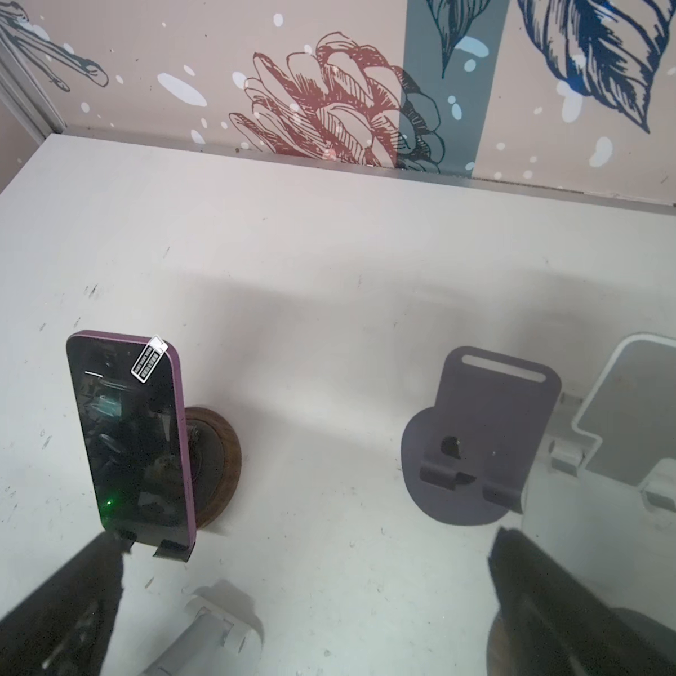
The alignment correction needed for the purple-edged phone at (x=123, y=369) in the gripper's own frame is 110 mm left and 29 mm down.
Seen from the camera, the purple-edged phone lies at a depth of 221 mm.
